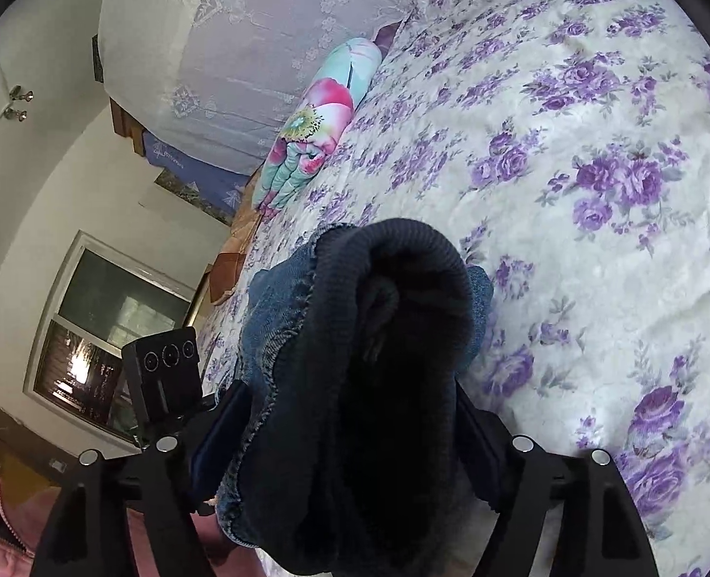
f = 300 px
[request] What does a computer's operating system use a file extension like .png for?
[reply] To tell the file's type
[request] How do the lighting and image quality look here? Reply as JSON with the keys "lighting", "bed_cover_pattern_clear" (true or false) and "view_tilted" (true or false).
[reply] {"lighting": "fairly bright indoor light", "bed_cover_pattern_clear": true, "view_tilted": true}
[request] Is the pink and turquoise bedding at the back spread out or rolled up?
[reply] Rolled up
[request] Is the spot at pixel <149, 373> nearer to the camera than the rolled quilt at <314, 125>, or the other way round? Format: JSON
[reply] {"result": "spot at pixel <149, 373>"}
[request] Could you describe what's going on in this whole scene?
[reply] A black gripper is at a bundle of blue denim with a dark ribbed or fuzzy part, above a white bed cover printed with purple flowers. A colourful rolled-up piece of bedding lies farther back on the bed. The view is tilted, with pale walls and a window on the left.
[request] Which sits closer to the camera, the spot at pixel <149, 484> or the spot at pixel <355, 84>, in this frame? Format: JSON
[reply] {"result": "spot at pixel <149, 484>"}
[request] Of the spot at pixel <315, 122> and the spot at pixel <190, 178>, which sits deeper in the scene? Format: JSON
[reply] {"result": "spot at pixel <190, 178>"}
